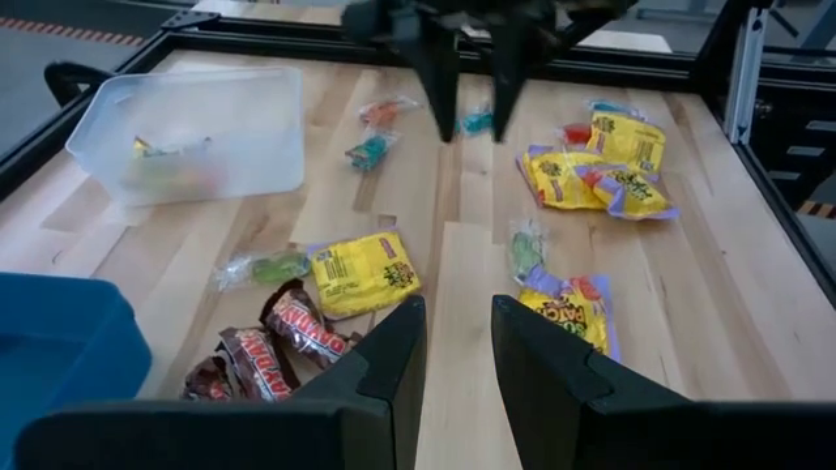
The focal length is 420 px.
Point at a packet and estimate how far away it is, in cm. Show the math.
Pixel: (363, 272)
Opposite edges: (317, 285), (409, 262)
Span in the image = sqrt((409 - 317)^2 + (285 - 262)^2) = 95 px
Real span ≈ 7.4 cm
Distance = focal length * real span / span in the image = 420 * 7.4 / 95 = 32.7 cm
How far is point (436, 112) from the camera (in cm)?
30.0
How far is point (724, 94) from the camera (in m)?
0.525
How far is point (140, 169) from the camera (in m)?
0.356
